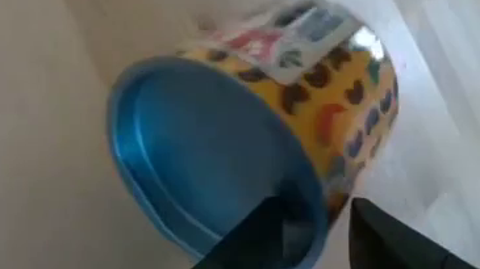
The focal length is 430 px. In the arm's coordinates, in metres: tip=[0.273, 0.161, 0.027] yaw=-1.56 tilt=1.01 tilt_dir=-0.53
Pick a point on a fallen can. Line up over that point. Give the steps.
Fallen can: pixel (253, 129)
Going straight down, the gripper lands at: (220, 245)
Error right in the picture ≈ -0.025 m (as if seen from straight overhead; perspective puts the point's pixel right of the landing spot)
Error up in the picture ≈ 0.014 m
Picture right, in the arm's axes = (cos(yaw), sin(yaw)) = (cos(-1.56), sin(-1.56)) = (0.011, -1.000)
Picture up, in the arm's axes = (-sin(yaw), cos(yaw)) = (1.000, 0.011)
Move = error right × picture right + error up × picture up = -0.025 × (0.011, -1.000) + 0.014 × (1.000, 0.011) = (0.014, 0.025) m
Goal = tip + move = (0.273, 0.161) + (0.014, 0.025) = (0.287, 0.186) m
Length of the move = √(0.014² + 0.025²) = 0.029 m
Already lined up (within 0.02 m)? 0.029 ≥ 0.02, so no
